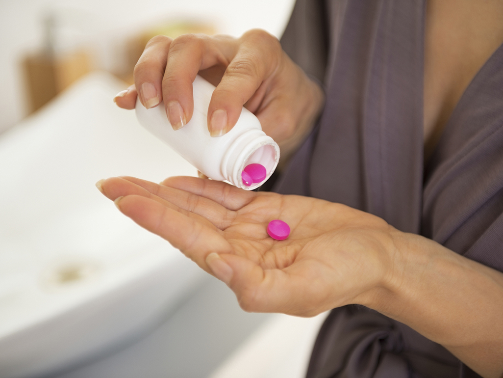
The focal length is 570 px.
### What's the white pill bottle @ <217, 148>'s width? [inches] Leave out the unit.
1.8

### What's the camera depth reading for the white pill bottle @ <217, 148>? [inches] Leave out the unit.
11.6

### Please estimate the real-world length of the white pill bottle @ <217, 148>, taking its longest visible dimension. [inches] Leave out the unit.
3.2

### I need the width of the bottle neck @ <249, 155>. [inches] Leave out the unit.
1.3

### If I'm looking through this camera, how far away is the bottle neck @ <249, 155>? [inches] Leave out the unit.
11.9

